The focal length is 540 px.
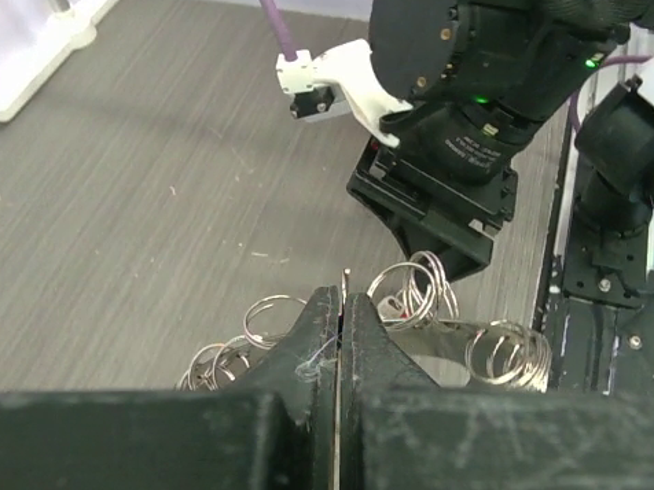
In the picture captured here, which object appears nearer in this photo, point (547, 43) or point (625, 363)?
point (547, 43)

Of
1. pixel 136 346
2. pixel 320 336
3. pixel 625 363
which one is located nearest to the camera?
pixel 320 336

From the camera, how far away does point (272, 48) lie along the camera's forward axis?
0.707 m

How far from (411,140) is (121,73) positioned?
55.3cm

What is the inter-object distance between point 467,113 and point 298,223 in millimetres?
301

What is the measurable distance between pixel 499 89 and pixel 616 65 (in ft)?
1.528

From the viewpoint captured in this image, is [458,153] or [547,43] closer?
[547,43]

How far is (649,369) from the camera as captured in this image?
43.4 cm

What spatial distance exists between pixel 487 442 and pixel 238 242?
0.528 metres

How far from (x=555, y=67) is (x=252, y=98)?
1.551ft

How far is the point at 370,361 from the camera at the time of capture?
93 millimetres

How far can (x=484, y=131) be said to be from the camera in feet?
0.914

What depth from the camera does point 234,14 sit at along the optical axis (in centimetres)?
75.7

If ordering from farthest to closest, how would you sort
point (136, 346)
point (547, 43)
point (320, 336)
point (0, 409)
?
point (136, 346) → point (547, 43) → point (320, 336) → point (0, 409)

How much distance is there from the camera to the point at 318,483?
0.198ft

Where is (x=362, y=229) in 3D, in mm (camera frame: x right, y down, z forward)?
(36, -15, 542)

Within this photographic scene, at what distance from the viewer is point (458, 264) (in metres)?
0.346

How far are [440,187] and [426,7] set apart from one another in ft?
0.383

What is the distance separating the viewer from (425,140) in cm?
29.3

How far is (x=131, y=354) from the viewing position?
50.0cm

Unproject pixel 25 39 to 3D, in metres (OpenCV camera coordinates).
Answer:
(-0.423, -0.289, 0.759)

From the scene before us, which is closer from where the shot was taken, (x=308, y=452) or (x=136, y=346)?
(x=308, y=452)

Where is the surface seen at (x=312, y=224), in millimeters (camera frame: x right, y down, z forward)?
(-14, -21, 552)
